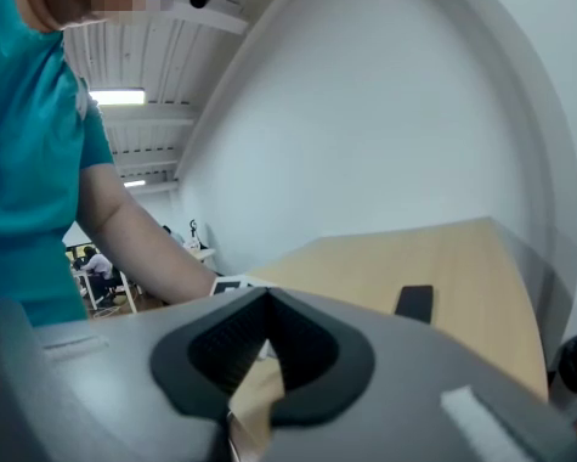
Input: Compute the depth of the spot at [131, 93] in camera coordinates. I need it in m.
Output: 0.927 metres
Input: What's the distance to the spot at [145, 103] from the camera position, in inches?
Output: 64.0 inches
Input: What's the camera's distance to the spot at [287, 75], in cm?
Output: 104.1 centimetres
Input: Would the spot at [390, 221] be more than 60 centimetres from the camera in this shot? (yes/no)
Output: yes
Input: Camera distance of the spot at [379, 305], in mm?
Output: 391 millimetres
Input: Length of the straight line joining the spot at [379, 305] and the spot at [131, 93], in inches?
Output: 80.3 inches
